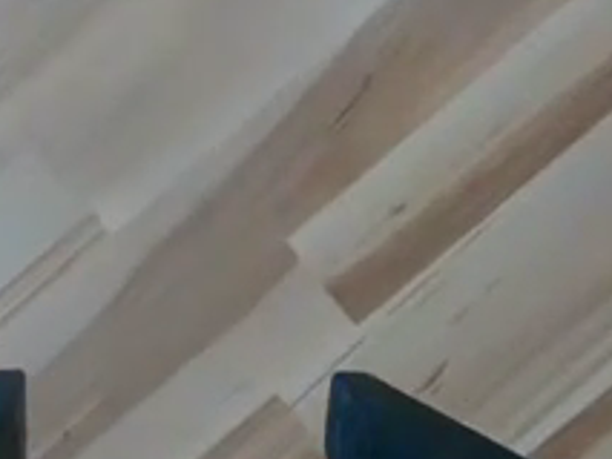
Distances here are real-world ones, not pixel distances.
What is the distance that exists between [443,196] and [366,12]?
0.246ft

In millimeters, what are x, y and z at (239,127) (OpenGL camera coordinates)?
(-25, 37, -345)

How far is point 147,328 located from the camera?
34.6 centimetres

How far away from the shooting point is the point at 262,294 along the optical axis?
35.6cm

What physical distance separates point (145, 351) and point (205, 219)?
55 millimetres

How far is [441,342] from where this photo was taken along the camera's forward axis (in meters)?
0.379

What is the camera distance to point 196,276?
0.349 meters

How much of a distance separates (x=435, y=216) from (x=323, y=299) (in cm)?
5.3

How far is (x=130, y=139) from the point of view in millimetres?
335

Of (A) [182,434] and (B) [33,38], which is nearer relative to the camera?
(B) [33,38]

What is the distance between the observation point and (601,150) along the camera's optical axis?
0.385 meters

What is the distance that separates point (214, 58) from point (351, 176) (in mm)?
68

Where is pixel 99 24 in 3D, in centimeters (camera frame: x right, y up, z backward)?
(-7.4, 7.3, -32.6)

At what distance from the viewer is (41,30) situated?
0.321m

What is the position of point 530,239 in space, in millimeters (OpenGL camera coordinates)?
(83, -4, -382)

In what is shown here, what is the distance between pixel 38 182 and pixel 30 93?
0.032 m

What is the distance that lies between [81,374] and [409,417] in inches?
10.46

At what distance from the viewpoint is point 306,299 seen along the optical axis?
36.1 cm

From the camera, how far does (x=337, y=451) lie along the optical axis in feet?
0.348
